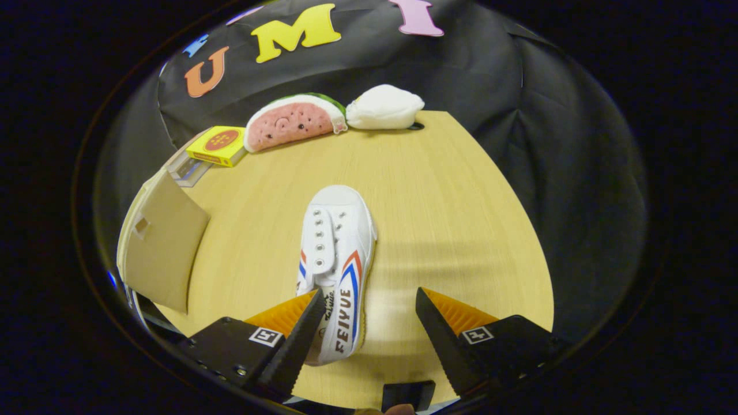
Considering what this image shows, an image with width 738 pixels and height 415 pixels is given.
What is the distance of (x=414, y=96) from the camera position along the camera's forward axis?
0.353m

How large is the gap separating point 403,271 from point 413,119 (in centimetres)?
39.8

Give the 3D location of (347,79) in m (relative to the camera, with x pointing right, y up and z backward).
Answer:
(-0.103, 0.576, -0.525)

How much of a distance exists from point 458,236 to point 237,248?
1.049 ft

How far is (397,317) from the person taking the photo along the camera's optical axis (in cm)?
15.3

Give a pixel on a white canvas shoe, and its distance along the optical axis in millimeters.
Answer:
(336, 259), 173 millimeters

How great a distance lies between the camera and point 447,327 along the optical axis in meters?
0.080

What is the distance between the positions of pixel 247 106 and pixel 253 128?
0.398 metres

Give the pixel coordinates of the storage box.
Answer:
(161,248)

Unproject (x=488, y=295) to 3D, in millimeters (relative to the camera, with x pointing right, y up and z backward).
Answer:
(123, -104, -153)

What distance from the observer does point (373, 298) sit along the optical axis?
6.73 inches

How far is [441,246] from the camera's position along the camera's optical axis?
0.204 m

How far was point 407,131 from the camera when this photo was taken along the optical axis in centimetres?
42.9

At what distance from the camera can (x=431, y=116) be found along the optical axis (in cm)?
51.0

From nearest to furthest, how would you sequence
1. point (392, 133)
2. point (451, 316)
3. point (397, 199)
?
point (451, 316), point (397, 199), point (392, 133)

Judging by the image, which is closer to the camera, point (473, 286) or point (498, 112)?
point (473, 286)

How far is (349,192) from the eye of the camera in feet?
0.778

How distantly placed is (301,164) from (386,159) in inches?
7.15

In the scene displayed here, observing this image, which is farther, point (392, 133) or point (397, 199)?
point (392, 133)
